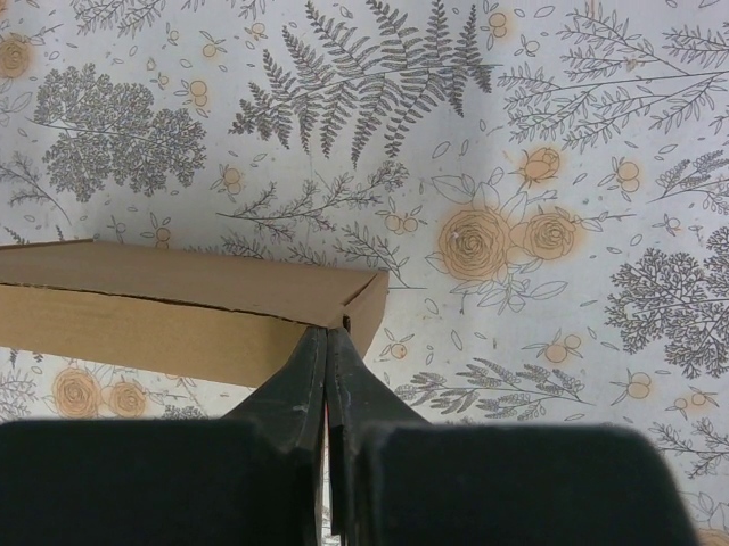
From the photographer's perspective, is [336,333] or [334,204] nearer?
[336,333]

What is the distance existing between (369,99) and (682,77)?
0.543ft

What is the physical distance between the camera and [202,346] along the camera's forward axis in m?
0.171

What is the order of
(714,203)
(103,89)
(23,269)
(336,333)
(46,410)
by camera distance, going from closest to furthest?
(336,333) < (23,269) < (714,203) < (103,89) < (46,410)

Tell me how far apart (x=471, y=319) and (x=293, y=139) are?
15.2 centimetres

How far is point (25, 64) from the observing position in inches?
12.62

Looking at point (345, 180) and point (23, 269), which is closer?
point (23, 269)

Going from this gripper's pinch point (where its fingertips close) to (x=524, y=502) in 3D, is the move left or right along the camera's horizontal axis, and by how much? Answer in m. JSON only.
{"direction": "right", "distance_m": 0.021}

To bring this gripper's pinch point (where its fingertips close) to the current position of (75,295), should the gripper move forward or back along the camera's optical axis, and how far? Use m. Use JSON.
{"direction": "forward", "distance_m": 0.026}

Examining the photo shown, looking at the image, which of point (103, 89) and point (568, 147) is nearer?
point (568, 147)

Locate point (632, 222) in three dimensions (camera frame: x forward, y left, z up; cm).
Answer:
(27.7, -14.5, 2.7)

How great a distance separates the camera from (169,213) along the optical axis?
0.314 m

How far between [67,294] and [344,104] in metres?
0.188

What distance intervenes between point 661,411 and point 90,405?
36.2 centimetres

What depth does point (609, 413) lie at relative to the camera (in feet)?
0.940

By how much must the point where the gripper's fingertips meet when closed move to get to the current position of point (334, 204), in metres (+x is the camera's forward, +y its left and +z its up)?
(0.150, 0.007, 0.062)

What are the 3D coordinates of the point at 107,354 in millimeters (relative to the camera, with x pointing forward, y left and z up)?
(180, 98, -31)

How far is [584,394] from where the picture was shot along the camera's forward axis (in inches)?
11.32

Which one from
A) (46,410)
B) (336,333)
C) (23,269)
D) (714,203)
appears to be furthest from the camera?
(46,410)

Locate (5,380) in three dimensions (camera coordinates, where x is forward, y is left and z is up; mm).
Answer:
(342, 265, -79)

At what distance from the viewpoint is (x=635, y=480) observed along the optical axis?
0.105 ft

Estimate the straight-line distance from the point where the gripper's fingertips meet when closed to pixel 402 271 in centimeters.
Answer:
15.3

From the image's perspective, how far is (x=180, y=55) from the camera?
1.001ft

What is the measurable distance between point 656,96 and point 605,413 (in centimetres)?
17.5

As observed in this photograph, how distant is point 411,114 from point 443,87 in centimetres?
2.3

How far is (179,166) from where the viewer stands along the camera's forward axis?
311 mm

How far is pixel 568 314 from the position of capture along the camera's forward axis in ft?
0.937
